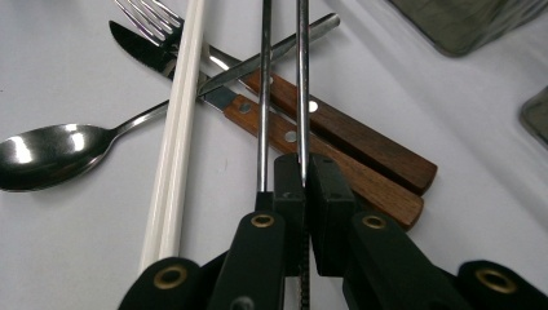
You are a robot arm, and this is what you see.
**the depth at the fork at (335,132)? Give it in mm. A rough figure will do. Spell it out.**
one hundred twenty-five millimetres

**camera to the white chopsticks at (177,128) distance pls
Give it in mm. A rough figure will do. Spell it out.**
one hundred thirty-one millimetres

**From the camera, how far is pixel (463,125)? Give it in mm. A rough figure will do. Spell it out.**
one hundred thirty-three millimetres

**Between pixel (353,278) and the spoon at (58,151), which is nearer the lens?**
pixel (353,278)

**How far away from the viewer does pixel (74,191) sit? Give it in mm. A rough figure will do. Spell it out.**
one hundred thirty-three millimetres

